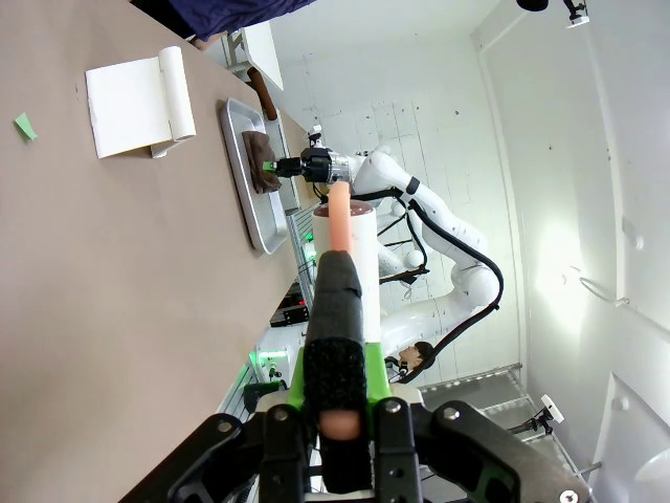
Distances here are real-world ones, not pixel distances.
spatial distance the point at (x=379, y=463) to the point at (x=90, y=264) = 0.3 metres.
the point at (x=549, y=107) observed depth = 2.4 metres.
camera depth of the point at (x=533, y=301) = 3.7 metres.
